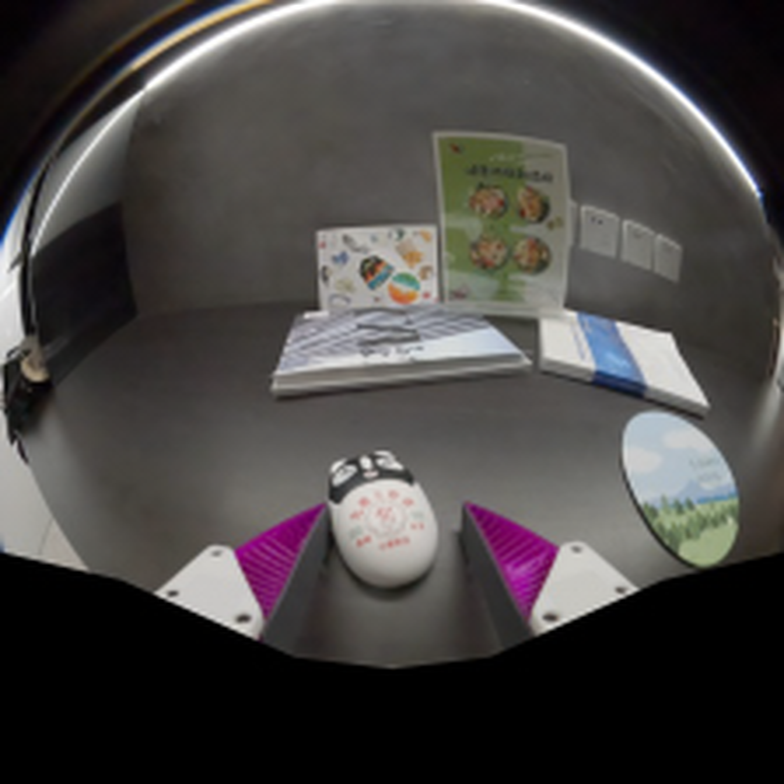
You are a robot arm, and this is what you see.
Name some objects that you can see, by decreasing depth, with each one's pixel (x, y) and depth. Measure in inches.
1. white card with colorful drawings: [397, 264], 20.0 in
2. white wall socket: [600, 232], 16.6 in
3. green food menu: [505, 211], 15.4 in
4. white book: [348, 348], 15.3 in
5. white book: [652, 365], 13.0 in
6. white computer mouse: [383, 523], 5.5 in

